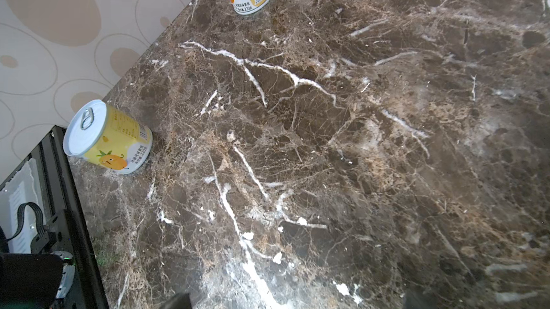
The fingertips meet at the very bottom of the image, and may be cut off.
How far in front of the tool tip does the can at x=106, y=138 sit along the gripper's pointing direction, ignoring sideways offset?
19.8 cm
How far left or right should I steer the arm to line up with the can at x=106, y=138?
left: 22.9 cm
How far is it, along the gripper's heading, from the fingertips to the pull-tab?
22.6 cm
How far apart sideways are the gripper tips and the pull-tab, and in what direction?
left: 26.9 cm
